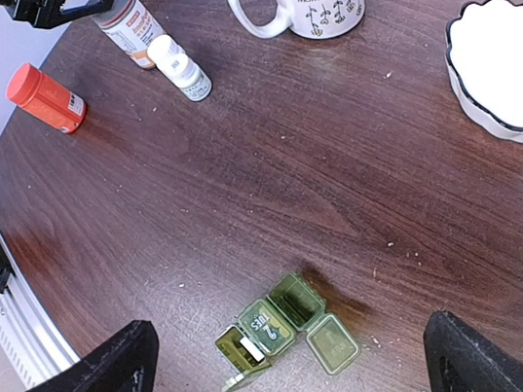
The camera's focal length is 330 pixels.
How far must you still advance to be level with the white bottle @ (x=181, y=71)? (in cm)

24.0 cm

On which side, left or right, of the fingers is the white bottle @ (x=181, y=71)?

left

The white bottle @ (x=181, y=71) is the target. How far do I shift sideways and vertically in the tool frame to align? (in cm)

10.0 cm left; 4.7 cm up

